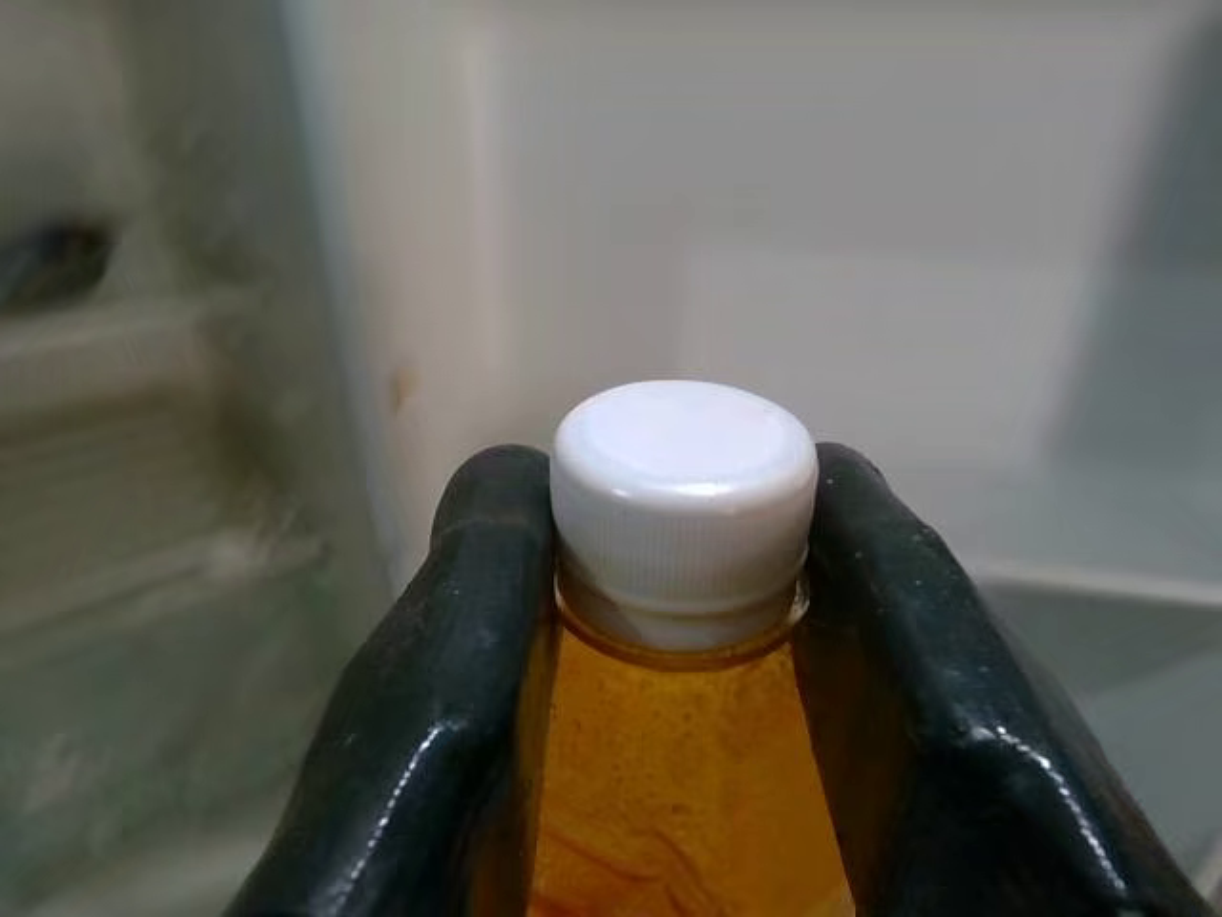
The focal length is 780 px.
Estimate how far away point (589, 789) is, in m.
0.089
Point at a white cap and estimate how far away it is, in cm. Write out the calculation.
Pixel: (682, 476)
Edges: (552, 499), (814, 499)
Span in the image = 814 - 552 = 262 px
True span ≈ 2.6 cm
Depth = focal length * true span / span in the image = 780 * 2.6 / 262 = 7.7 cm
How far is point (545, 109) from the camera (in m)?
0.258
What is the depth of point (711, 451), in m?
0.079
